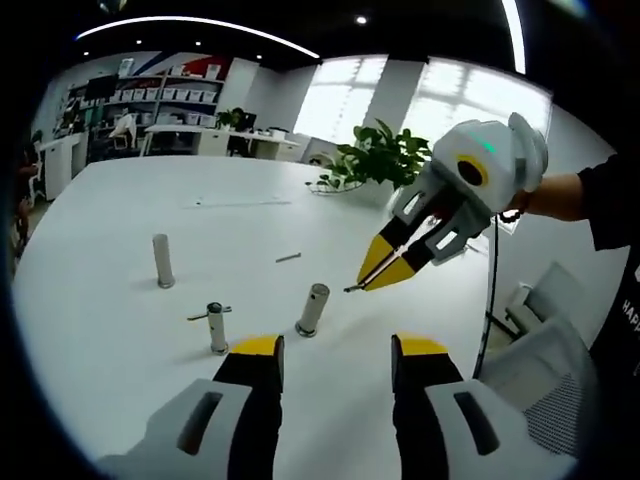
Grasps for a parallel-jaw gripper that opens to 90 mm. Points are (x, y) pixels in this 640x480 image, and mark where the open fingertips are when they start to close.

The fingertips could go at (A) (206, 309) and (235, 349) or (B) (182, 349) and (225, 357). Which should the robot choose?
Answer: A

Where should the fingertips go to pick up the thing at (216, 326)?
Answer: [[202, 311], [239, 348]]

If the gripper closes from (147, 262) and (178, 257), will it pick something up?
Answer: Yes

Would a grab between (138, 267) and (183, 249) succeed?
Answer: Yes

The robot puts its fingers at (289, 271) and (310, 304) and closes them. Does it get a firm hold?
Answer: No

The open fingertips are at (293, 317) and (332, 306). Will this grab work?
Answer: Yes

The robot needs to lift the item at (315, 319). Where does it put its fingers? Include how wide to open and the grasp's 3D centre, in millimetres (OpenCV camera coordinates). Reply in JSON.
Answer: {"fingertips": [[294, 303], [330, 318]], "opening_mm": 41, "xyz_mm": [-22, 71, 215]}

